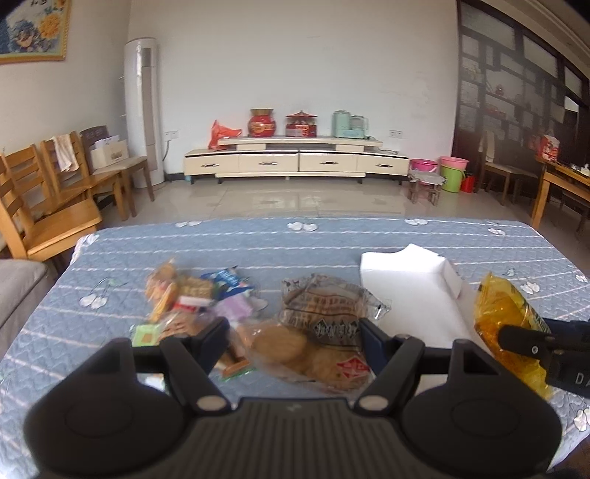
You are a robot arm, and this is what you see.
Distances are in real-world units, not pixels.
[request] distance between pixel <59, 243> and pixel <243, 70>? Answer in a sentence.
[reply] The estimated distance from pixel <243, 70> to pixel <59, 243> is 7.4 ft.
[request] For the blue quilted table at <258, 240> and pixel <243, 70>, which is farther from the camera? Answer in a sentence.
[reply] In this photo, of the blue quilted table at <258, 240> and pixel <243, 70>, the more distant one is pixel <243, 70>.
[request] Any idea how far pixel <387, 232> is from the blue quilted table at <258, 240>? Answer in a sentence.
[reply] A straight line from pixel <387, 232> to the blue quilted table at <258, 240> would be 0.9 ft long.
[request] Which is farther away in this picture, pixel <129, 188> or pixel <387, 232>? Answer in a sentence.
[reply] Ranking pixel <129, 188> and pixel <387, 232> by depth, the farther comes out as pixel <129, 188>.
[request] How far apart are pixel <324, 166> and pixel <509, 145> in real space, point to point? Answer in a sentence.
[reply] Taking depth into account, pixel <324, 166> and pixel <509, 145> are 8.3 ft apart.
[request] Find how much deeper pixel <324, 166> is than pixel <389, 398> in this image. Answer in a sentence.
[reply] The depth gap between pixel <389, 398> and the farther pixel <324, 166> is 7.7 ft.
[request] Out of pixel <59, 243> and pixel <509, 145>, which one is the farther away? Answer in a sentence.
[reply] In terms of distance to the camera, between pixel <59, 243> and pixel <509, 145> the larger belongs to pixel <509, 145>.
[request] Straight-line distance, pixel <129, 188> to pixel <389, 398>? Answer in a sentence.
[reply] The distance separating pixel <129, 188> and pixel <389, 398> is roughly 7.1 ft.
